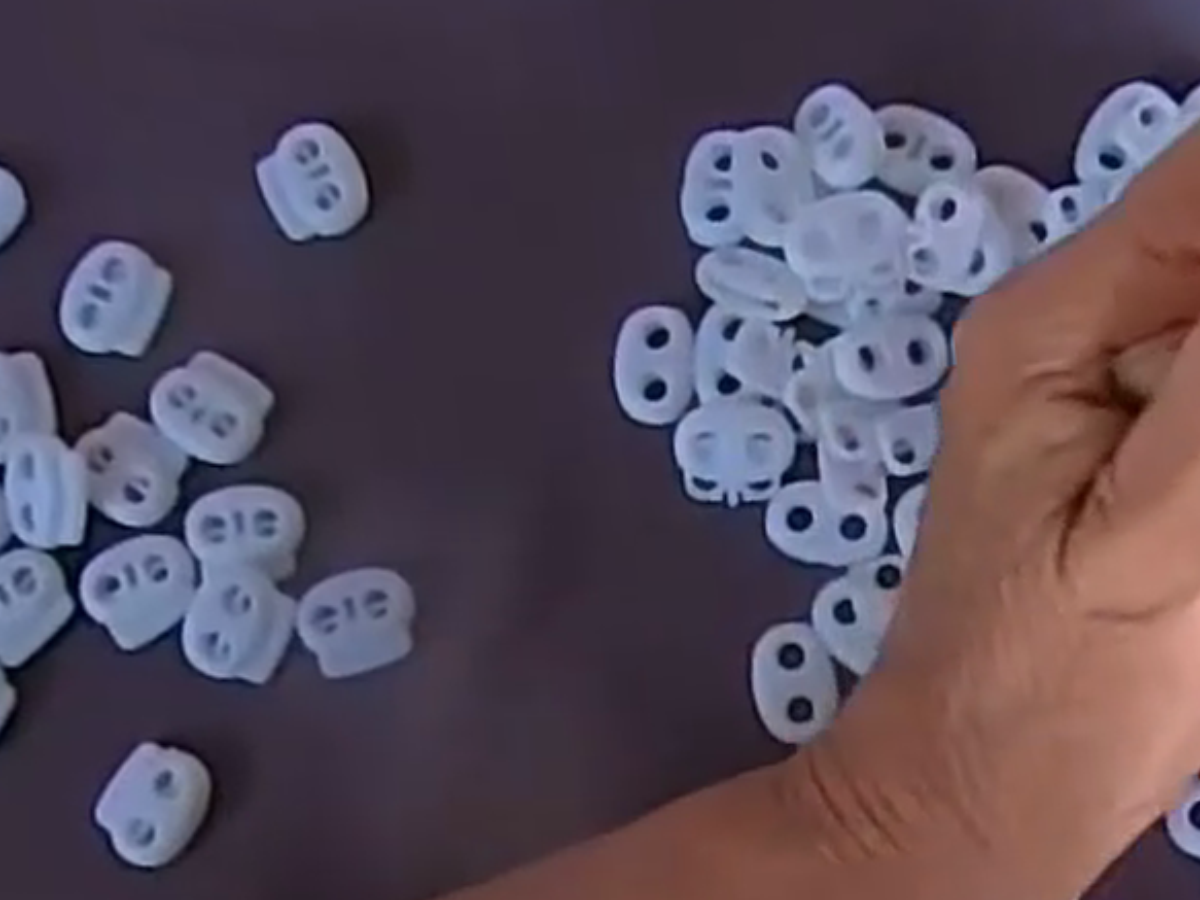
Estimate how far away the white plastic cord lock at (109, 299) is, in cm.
31.5
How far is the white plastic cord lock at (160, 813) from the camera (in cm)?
30.4
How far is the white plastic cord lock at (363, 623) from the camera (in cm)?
30.4
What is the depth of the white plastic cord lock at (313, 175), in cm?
31.4
